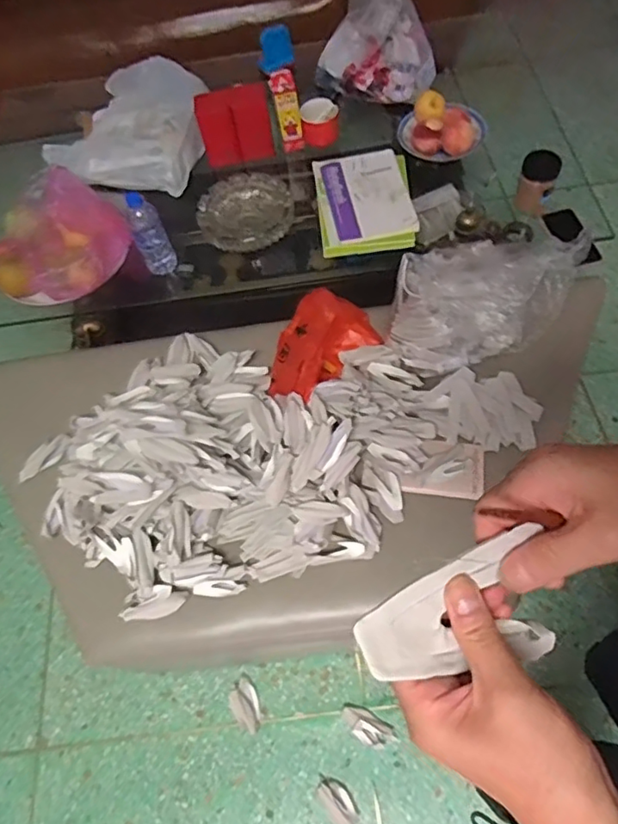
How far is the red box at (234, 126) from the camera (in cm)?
140.7
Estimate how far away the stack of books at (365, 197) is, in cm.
133.2
